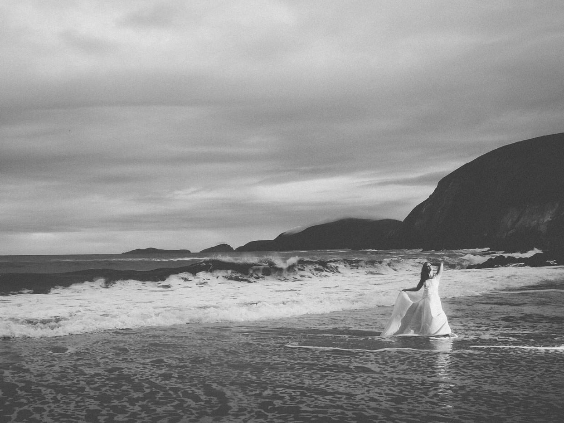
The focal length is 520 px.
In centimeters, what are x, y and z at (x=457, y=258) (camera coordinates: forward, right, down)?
(5567, 1855, 494)

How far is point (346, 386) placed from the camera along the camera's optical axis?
6.90 m

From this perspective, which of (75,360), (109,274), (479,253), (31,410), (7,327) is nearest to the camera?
(31,410)

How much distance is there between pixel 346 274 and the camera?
34.2 m

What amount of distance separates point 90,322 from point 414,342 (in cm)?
755

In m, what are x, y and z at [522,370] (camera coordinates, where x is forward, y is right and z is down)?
(7.66, 3.49, 2.31)

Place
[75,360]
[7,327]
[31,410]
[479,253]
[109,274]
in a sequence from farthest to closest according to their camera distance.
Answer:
[479,253]
[109,274]
[7,327]
[75,360]
[31,410]

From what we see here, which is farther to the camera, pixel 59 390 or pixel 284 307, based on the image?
pixel 284 307

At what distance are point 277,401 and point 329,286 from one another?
1898cm

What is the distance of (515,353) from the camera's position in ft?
29.0

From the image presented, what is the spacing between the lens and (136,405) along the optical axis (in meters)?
6.12

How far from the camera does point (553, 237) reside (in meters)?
72.7

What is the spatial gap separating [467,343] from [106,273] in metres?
23.9

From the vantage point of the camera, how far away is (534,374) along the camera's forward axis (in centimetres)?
741

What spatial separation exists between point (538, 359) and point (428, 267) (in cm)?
309

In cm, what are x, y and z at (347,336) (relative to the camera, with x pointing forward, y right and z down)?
(1105, 138, 263)

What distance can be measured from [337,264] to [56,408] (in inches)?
1239

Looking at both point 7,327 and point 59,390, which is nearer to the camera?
point 59,390

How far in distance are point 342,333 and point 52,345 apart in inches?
235

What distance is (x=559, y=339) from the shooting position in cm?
1014

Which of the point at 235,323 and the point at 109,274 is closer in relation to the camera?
the point at 235,323

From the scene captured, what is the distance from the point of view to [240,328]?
12.6m

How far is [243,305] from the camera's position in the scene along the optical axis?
1706 cm
